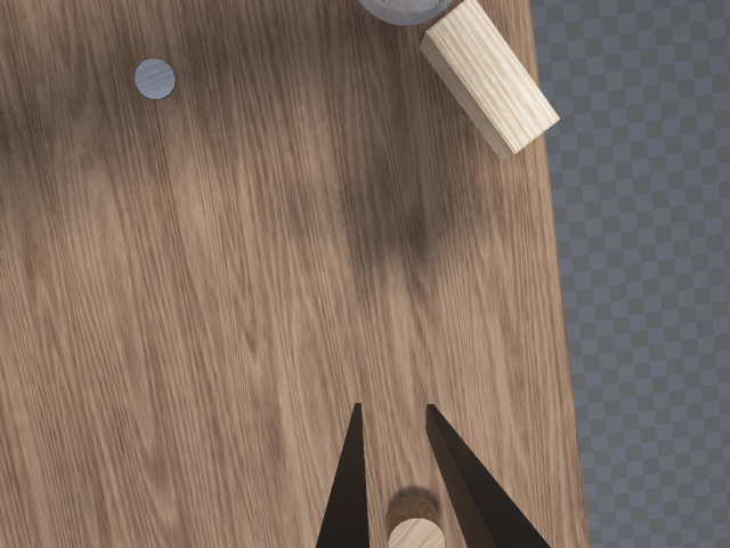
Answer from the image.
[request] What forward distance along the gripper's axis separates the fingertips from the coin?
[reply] The coin: 7.9 cm.
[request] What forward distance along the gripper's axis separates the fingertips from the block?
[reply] The block: 5.9 cm.
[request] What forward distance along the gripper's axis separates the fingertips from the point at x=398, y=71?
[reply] The point at x=398, y=71: 8.2 cm.
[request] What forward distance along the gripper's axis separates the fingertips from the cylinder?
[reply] The cylinder: 6.6 cm.
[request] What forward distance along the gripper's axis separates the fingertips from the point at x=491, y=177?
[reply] The point at x=491, y=177: 8.3 cm.
